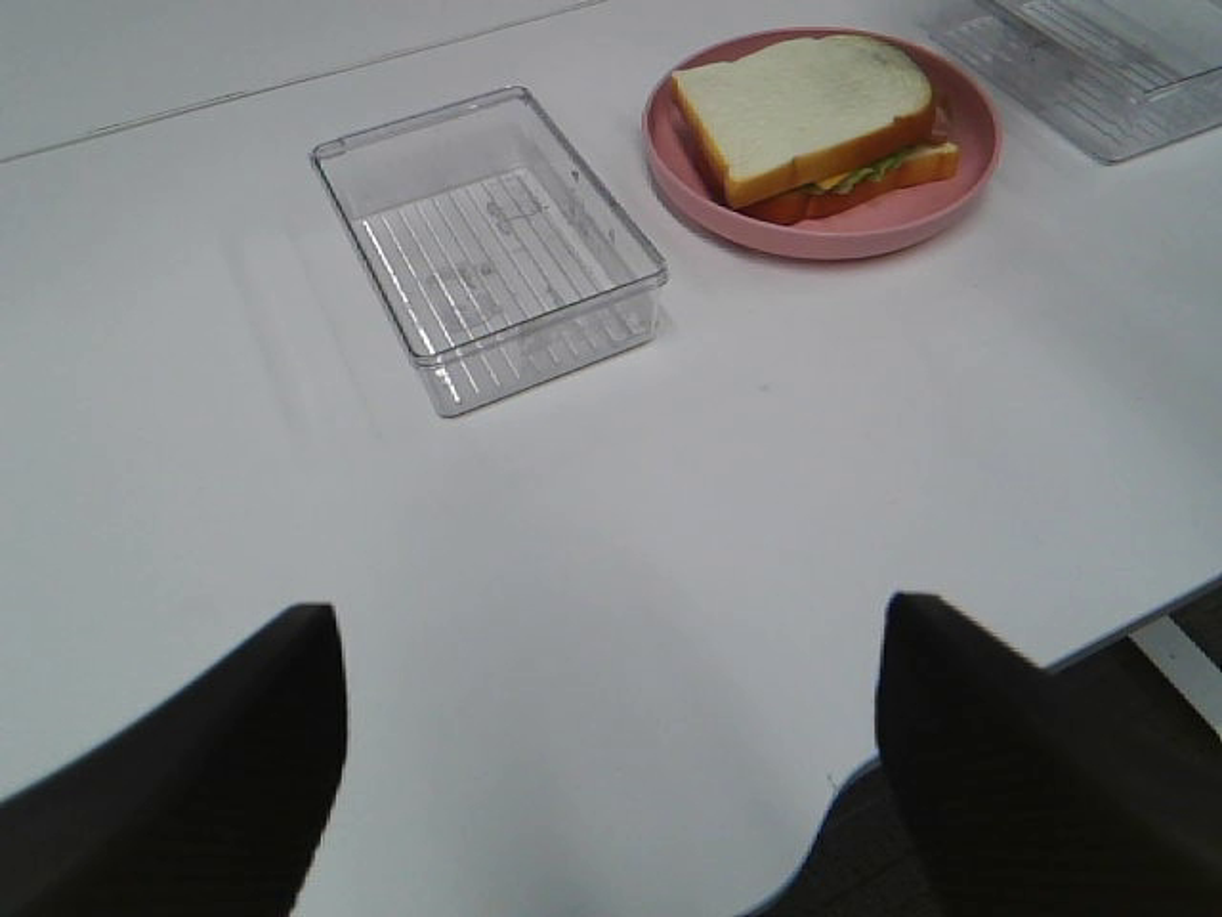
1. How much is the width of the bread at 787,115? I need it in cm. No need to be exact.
approximately 14 centimeters
